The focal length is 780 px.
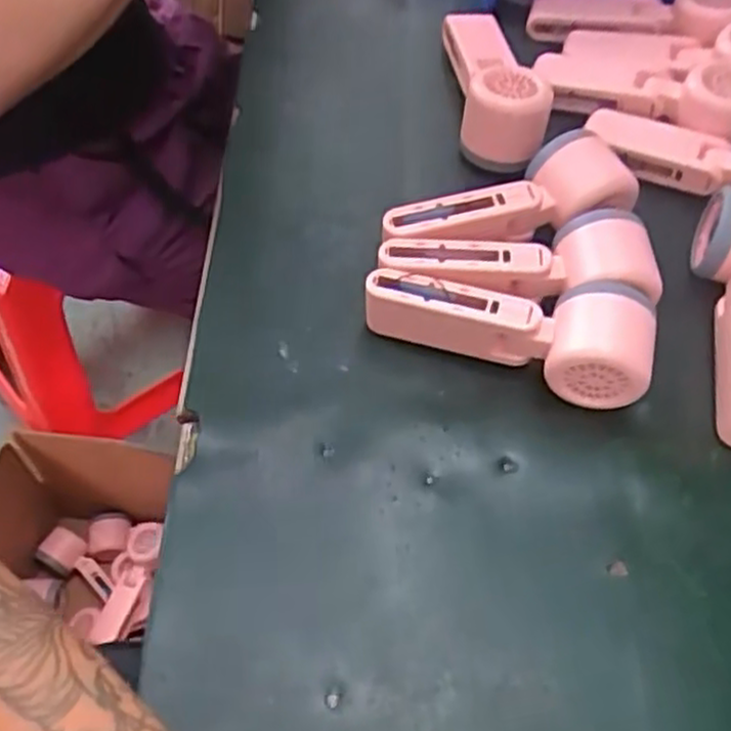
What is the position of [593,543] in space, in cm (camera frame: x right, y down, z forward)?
(12.3, 9.6, 42.3)

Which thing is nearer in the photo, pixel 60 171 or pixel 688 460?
pixel 688 460

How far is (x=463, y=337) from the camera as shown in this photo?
0.468 metres

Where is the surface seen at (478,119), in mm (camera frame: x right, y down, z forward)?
(77, -168, 540)

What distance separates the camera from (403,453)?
44.3 centimetres

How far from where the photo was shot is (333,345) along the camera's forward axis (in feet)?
1.608

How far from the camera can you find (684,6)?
1.994 feet

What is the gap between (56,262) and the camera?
2.630 ft

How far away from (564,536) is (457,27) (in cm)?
40.5

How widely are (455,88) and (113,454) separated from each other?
621mm

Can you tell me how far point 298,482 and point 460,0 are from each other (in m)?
0.481

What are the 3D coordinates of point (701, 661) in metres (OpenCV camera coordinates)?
(0.169, 0.149, 0.391)

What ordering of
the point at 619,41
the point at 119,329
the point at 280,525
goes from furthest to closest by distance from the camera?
the point at 119,329, the point at 619,41, the point at 280,525

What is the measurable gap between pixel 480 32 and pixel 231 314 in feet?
1.065

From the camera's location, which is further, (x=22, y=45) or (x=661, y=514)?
(x=22, y=45)

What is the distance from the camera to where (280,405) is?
0.464 meters

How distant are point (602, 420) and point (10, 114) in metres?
0.549

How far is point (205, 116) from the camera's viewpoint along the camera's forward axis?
0.789 metres

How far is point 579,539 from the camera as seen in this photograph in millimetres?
423

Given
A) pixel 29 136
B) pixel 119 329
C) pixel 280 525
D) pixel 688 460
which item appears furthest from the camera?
pixel 119 329

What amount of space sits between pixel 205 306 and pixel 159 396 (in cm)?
67.1

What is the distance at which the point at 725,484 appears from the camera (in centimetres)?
44.3
